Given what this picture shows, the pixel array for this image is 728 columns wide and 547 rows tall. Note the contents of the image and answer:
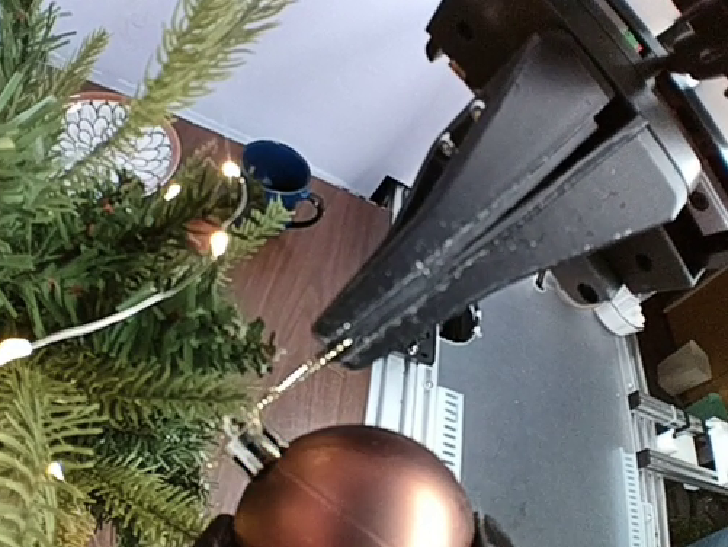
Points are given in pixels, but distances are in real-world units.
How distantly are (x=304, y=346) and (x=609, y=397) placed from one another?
0.537 m

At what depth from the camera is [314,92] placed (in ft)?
2.194

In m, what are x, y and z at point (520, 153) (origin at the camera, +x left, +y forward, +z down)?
(-0.029, 0.087, -0.023)

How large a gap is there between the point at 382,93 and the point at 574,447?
576mm

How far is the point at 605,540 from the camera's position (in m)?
0.558

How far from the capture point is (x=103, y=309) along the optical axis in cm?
11.7

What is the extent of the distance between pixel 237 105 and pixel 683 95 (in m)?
0.688

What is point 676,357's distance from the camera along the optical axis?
2.347 meters

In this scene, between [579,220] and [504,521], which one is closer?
[579,220]

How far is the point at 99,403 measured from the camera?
10.2 cm

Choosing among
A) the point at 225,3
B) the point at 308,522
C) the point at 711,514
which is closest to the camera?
the point at 308,522

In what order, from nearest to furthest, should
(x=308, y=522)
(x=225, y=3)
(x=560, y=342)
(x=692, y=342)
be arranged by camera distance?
(x=308, y=522)
(x=225, y=3)
(x=560, y=342)
(x=692, y=342)

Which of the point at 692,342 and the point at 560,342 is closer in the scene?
the point at 560,342

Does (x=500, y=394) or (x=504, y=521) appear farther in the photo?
(x=500, y=394)

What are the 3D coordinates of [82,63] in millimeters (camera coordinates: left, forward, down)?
(107, 155, -82)

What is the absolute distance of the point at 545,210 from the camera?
89mm

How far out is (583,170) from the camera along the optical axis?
0.288 ft

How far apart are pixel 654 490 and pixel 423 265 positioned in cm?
82.5

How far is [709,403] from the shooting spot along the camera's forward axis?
7.066 ft

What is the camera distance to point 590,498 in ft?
1.939

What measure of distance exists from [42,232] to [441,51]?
13.1cm

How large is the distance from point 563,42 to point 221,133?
688 mm

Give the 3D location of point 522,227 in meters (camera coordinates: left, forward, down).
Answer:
(-0.030, 0.090, -0.009)
